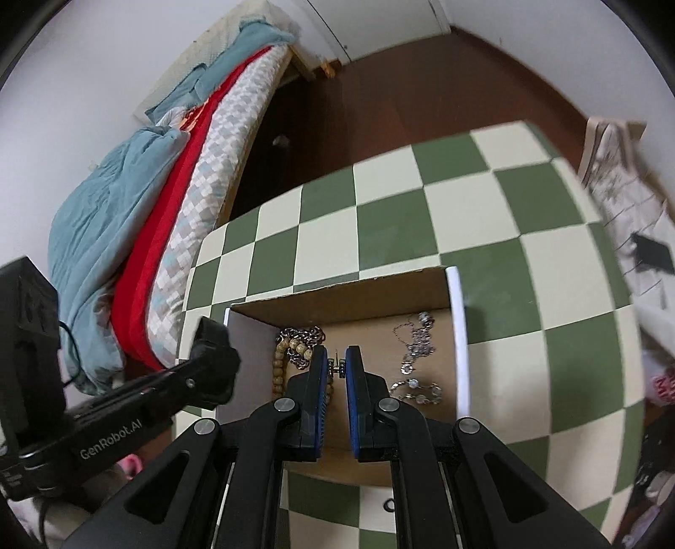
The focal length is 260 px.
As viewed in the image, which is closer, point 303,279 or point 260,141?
point 303,279

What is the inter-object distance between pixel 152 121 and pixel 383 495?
2752 mm

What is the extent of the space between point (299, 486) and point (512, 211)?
1.023 feet

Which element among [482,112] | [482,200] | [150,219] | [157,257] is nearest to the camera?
[482,200]

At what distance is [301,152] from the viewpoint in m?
1.146

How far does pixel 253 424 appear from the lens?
68 mm

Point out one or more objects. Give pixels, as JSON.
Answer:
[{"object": "beaded bracelet", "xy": [280, 362]}, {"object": "dark chain", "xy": [302, 336]}, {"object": "small metal earring", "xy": [337, 367]}]

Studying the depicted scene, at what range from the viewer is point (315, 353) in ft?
0.373

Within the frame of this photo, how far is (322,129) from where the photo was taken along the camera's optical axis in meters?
1.146

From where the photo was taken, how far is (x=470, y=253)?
192 millimetres

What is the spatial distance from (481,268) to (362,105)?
1266 millimetres

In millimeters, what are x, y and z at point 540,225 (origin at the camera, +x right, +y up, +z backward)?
(173, 52, -165)

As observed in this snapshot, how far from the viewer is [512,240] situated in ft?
0.575

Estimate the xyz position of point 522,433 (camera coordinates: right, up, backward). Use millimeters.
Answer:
(131, -102, -125)

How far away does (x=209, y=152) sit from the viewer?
581mm

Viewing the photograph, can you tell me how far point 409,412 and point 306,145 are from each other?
1321 millimetres

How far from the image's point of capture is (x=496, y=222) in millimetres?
187
